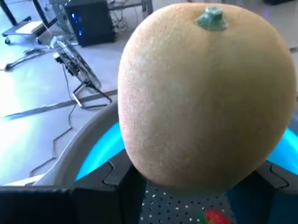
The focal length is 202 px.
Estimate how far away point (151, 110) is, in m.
0.061
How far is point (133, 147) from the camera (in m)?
0.069
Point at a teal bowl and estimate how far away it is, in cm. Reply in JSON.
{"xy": [97, 158], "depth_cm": 17.1}
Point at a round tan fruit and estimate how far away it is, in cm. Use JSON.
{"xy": [205, 93], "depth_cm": 5.7}
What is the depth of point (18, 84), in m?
2.068
